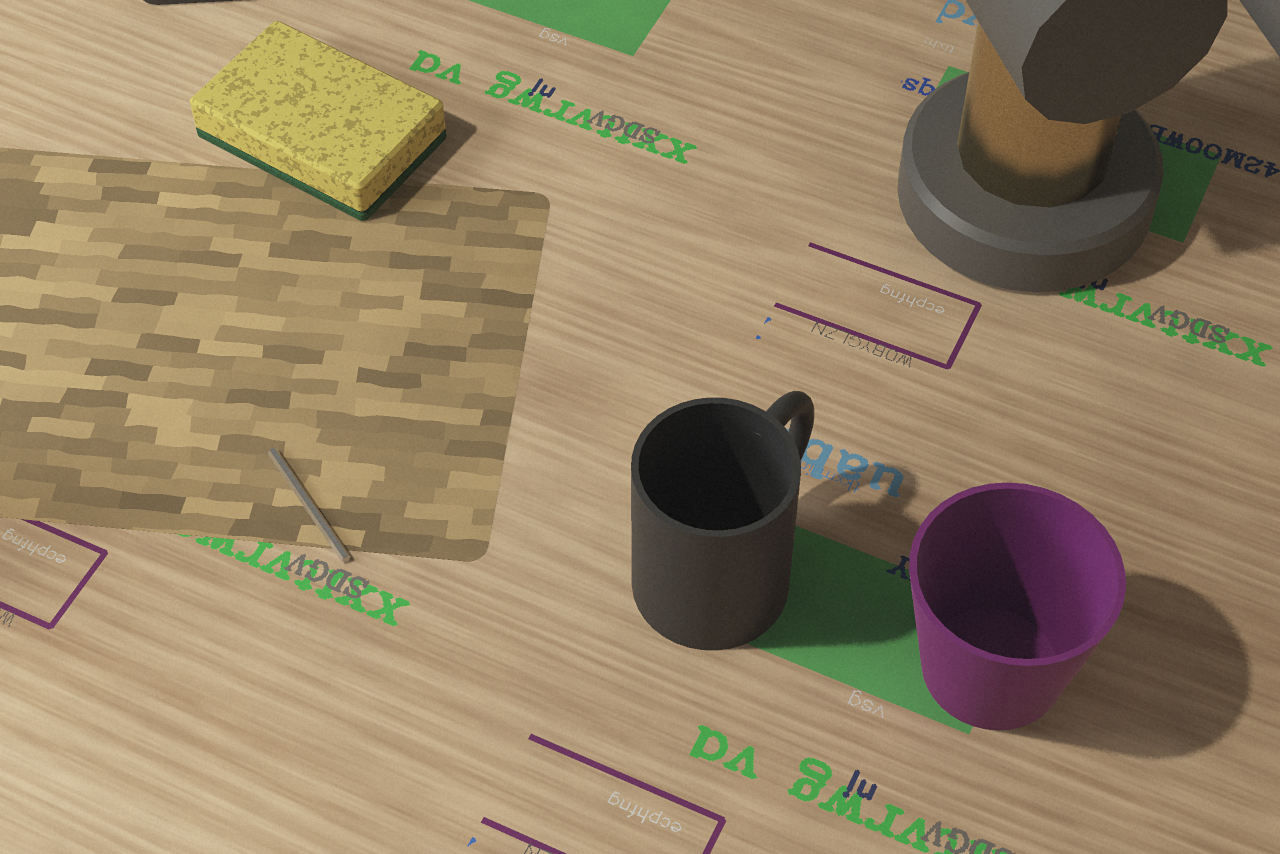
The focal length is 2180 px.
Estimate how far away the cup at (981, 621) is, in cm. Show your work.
Real size ~ 9.8 cm
Opposite edges: (929, 691), (1072, 501)
Apparent size = sqrt((1072 - 929)**2 + (691 - 501)**2) = 238 px
Depth = focal length * real size / apparent size = 2180 * 9.8 / 238 = 89.8 cm
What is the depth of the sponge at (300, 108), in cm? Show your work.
Real size ~ 11.2 cm
Opposite edges: (223, 68), (415, 168)
Apparent size = sqrt((415 - 223)**2 + (168 - 68)**2) = 216 px
Depth = focal length * real size / apparent size = 2180 * 11.2 / 216 = 113.0 cm
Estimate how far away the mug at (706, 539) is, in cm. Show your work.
Real size ~ 10.9 cm
Opposite edges: (691, 647), (728, 398)
Apparent size = sqrt((728 - 691)**2 + (647 - 398)**2) = 252 px
Depth = focal length * real size / apparent size = 2180 * 10.9 / 252 = 94.3 cm
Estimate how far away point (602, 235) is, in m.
1.06
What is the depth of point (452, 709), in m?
0.91
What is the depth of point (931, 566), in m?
0.89
